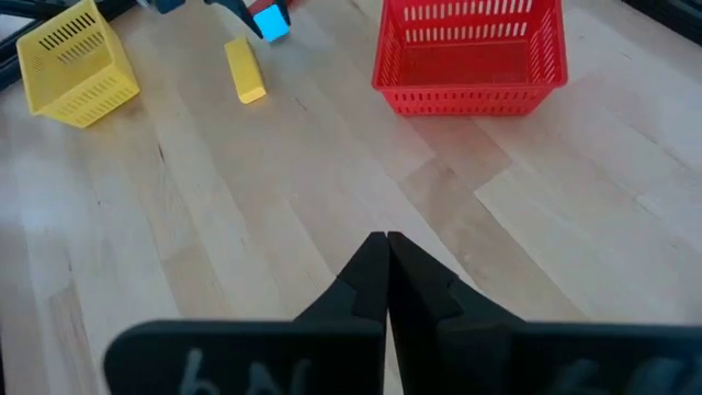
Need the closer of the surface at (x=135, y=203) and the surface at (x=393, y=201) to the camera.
The surface at (x=393, y=201).
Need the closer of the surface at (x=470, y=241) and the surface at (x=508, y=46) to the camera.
The surface at (x=470, y=241).
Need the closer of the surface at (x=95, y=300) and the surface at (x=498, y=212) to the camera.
The surface at (x=498, y=212).
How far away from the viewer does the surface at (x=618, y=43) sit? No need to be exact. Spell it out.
Thirty-three centimetres.
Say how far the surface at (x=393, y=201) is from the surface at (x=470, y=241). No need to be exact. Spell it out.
Seven centimetres.
